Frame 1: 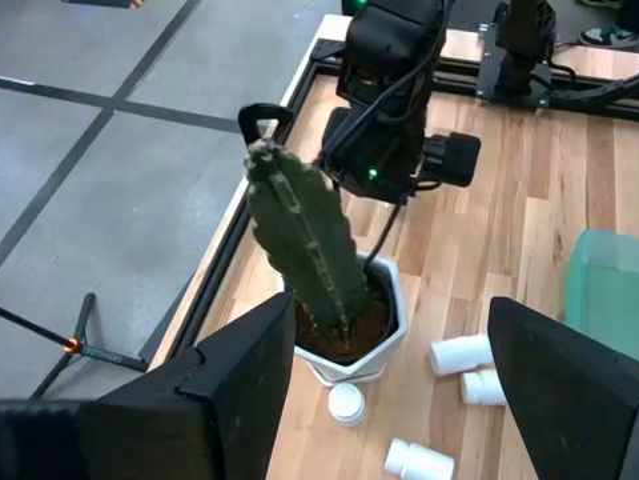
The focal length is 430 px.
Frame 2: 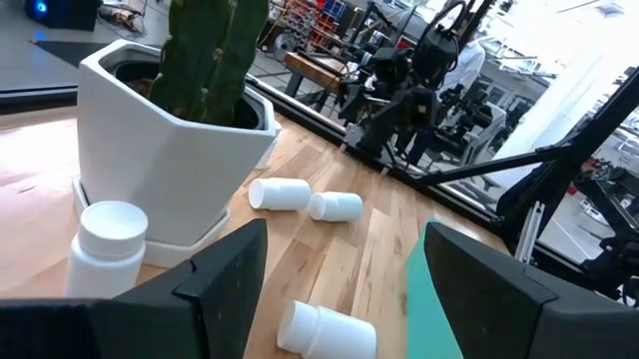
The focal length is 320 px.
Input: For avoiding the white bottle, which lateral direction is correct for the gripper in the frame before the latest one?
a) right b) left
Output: b
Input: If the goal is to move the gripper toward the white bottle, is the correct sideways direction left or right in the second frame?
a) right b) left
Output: b
